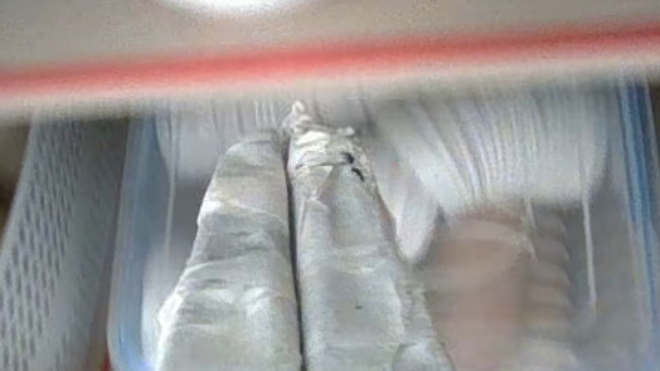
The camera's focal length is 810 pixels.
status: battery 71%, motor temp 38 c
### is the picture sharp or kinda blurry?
it's pretty blurry, especially the stuff behind the gripper.

### Guess how far pixel 87,338 is from the lens. A rough figure will do.
679 mm

### Estimate the distance between the camera and pixel 540,69. A rough figure will do.
285 mm

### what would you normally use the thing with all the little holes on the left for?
it looks like a basket, so it's normally used for holding or storing stuff.

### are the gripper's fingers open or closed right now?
closed, or very nearly

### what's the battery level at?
the battery is at 71%.

### Camera-to-white perforated basket at 45,265 range? A rough figure will do.
607 mm

